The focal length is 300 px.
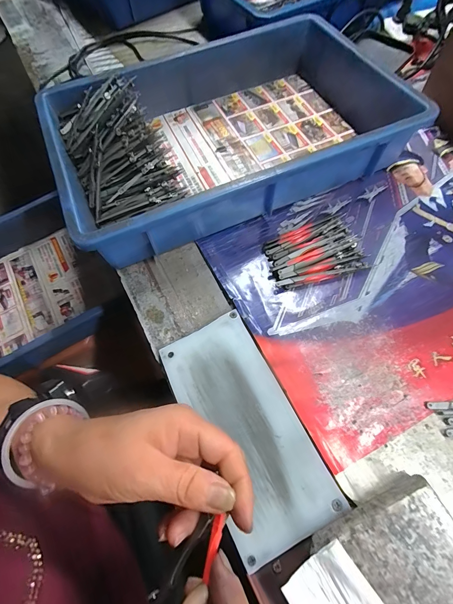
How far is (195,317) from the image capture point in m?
0.334

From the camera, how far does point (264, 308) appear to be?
332mm

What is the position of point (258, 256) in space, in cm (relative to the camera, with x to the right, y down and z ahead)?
(3.8, -5.4, 36.2)

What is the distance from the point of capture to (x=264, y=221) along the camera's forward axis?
38.7 centimetres

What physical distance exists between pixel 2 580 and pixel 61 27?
3.067ft

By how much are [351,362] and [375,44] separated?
57.7 cm

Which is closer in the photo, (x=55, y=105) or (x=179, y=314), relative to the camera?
(x=179, y=314)

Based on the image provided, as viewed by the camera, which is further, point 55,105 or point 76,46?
point 76,46

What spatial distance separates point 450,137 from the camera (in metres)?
0.442

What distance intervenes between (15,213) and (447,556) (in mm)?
740

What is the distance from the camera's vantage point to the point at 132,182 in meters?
0.381

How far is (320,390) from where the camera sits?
0.290m

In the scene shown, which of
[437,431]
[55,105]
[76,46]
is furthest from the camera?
[76,46]

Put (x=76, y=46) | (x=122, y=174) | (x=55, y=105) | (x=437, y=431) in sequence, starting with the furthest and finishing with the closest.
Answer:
1. (x=76, y=46)
2. (x=55, y=105)
3. (x=122, y=174)
4. (x=437, y=431)

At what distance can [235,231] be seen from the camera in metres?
0.384

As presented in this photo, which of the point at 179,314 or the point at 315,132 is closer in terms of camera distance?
the point at 179,314

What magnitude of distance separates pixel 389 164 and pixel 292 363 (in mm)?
318

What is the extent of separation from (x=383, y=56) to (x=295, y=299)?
48.3 cm

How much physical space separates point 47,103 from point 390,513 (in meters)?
0.592

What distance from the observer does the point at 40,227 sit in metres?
0.605

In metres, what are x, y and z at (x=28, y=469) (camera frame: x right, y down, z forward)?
(-0.140, 0.118, 0.214)

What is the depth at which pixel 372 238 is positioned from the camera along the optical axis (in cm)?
36.8

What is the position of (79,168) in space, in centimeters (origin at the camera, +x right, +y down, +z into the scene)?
(-19.0, -17.3, 38.9)
